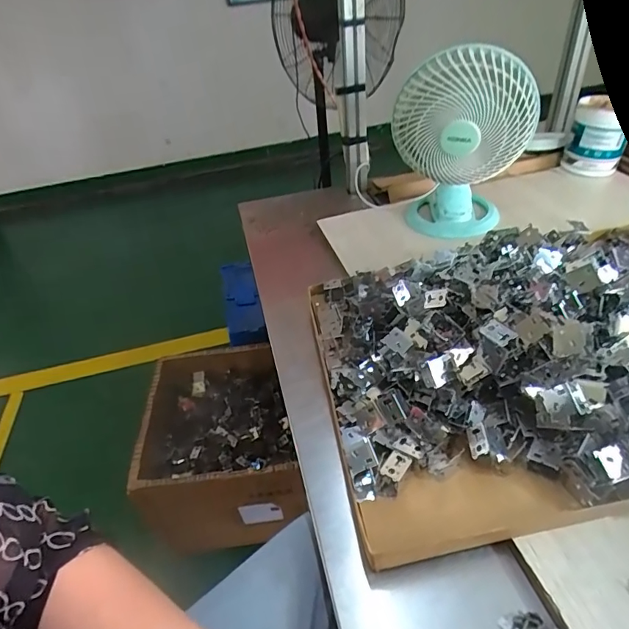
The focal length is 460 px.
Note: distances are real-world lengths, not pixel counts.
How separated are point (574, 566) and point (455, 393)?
0.188 metres

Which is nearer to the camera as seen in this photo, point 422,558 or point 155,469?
point 422,558

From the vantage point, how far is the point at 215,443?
1169 mm

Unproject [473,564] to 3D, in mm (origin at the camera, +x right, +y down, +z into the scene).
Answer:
(156, 246, 447)

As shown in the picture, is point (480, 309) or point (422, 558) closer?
point (422, 558)

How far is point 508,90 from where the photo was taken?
70.5 centimetres

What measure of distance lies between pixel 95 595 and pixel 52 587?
0.096ft

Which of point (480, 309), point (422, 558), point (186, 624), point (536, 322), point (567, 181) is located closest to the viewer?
point (186, 624)

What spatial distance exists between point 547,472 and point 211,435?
2.937ft

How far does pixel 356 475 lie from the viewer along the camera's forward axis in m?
0.474

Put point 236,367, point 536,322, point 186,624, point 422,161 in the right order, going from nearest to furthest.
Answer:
point 186,624 → point 536,322 → point 422,161 → point 236,367

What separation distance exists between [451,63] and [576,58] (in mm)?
728

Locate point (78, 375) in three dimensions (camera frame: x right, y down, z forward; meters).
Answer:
(-0.936, 0.241, 1.811)

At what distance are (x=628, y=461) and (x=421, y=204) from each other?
0.700 metres

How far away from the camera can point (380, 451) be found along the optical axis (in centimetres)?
49.6

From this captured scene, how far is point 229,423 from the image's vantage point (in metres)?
1.266

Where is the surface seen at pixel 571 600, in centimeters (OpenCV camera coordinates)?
(22.7, 25.3, 40.2)

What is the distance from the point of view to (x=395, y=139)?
2.699 feet

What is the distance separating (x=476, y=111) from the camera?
2.390 ft

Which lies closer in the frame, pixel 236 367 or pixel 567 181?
pixel 567 181

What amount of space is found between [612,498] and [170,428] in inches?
42.43

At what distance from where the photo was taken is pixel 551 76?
127.8 centimetres

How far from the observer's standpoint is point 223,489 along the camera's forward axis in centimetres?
103.4
